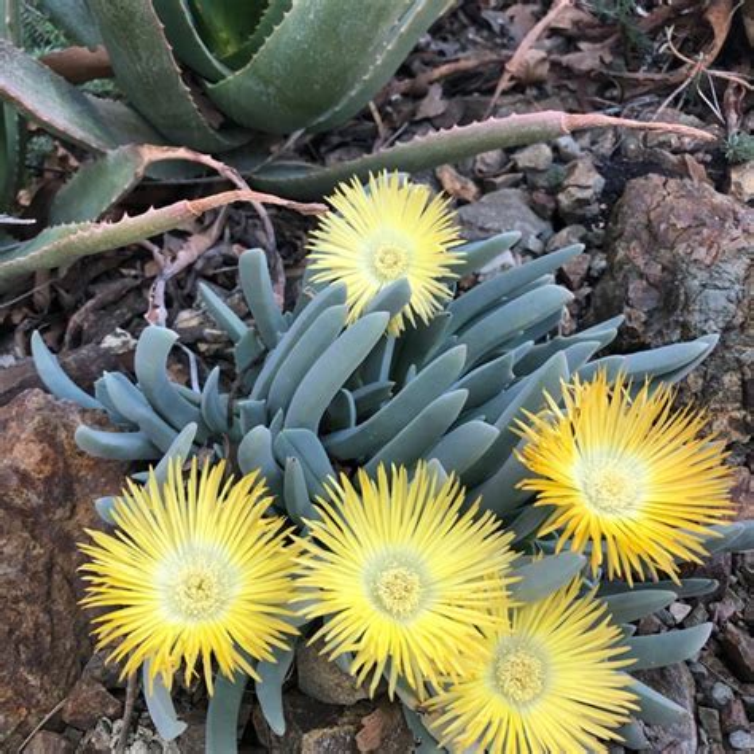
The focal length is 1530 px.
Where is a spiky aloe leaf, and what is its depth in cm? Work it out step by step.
Position in the image: (443, 148)
Endpoints: (252, 180), (710, 136)
Apparent size = sqrt((710 - 252)**2 + (180 - 136)**2) = 460 px
Real size ~ 14.4 cm
Depth = focal length * real size / apparent size = 1530 * 14.4 / 460 = 47.9 cm
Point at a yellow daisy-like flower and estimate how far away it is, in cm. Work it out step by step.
Position in the image: (191, 575)
Endpoints: (123, 675), (263, 484)
Apparent size = sqrt((263 - 123)**2 + (675 - 484)**2) = 237 px
Real size ~ 5.5 cm
Depth = focal length * real size / apparent size = 1530 * 5.5 / 237 = 35.5 cm
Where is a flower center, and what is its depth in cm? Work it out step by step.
Position in the image: (198, 589)
Endpoints: (166, 600), (231, 578)
Apparent size = sqrt((231 - 166)**2 + (600 - 578)**2) = 69 px
Real size ~ 1.6 cm
Depth = focal length * real size / apparent size = 1530 * 1.6 / 69 = 35.5 cm
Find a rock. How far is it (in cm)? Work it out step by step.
Position in the image: (505, 218)
Endpoints: (460, 209), (551, 228)
Apparent size = sqrt((551 - 460)**2 + (228 - 209)**2) = 93 px
Real size ~ 3.1 cm
Depth = focal length * real size / apparent size = 1530 * 3.1 / 93 = 51.0 cm
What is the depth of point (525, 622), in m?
0.37
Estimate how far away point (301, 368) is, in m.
0.40
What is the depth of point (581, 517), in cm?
34.9
